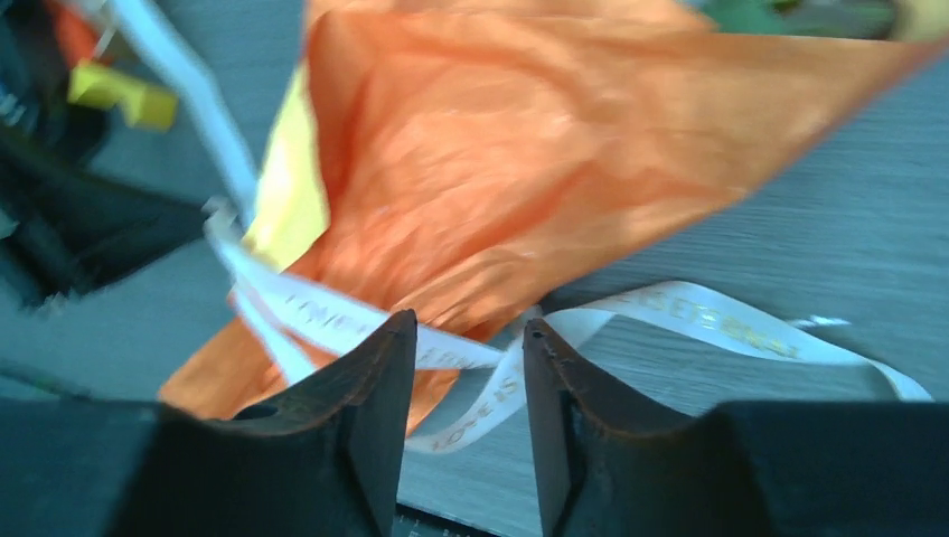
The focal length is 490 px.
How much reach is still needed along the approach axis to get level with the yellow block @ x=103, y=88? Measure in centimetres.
24.1 centimetres

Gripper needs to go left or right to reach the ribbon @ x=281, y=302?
Left

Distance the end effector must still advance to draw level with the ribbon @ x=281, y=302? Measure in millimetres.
50 millimetres

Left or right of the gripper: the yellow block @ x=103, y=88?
Left

